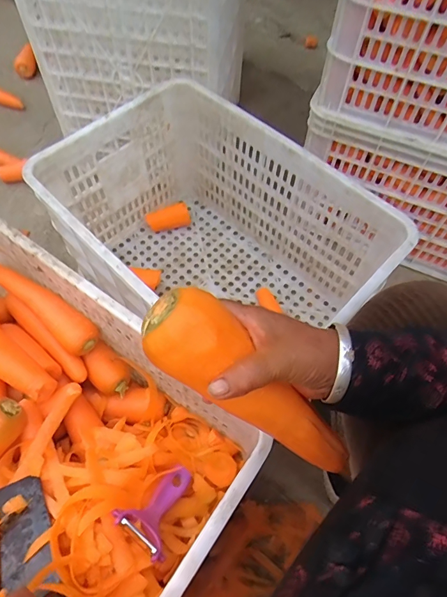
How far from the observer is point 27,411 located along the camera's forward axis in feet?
1.668

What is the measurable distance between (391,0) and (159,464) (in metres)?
0.636

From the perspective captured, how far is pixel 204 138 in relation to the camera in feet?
2.385

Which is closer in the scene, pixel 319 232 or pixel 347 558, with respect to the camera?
pixel 347 558

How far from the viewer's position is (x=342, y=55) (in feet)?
1.846

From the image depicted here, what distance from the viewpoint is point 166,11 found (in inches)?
23.56

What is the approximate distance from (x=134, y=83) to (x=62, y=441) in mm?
594

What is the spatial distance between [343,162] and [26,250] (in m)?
0.519

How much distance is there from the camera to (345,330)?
294 mm

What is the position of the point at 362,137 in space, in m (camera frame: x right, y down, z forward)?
(0.215, -0.250, 0.626)

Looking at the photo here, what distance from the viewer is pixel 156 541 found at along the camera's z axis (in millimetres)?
443

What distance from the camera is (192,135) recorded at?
0.738 m

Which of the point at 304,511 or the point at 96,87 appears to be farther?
the point at 96,87

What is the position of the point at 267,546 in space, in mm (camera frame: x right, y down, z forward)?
(65, 370, 604)

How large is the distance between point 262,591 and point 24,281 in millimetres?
564

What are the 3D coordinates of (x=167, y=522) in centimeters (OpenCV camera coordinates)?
(-7.0, 27.9, 50.3)

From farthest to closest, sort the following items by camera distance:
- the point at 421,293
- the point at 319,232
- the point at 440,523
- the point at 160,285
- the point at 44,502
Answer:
the point at 160,285, the point at 319,232, the point at 44,502, the point at 421,293, the point at 440,523

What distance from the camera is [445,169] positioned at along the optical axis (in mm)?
601

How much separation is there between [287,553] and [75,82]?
2.782 feet

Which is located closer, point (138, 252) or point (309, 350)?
point (309, 350)

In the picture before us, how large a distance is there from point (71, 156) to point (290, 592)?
0.622 m

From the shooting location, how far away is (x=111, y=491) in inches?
18.49

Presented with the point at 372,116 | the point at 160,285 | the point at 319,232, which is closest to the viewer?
the point at 372,116
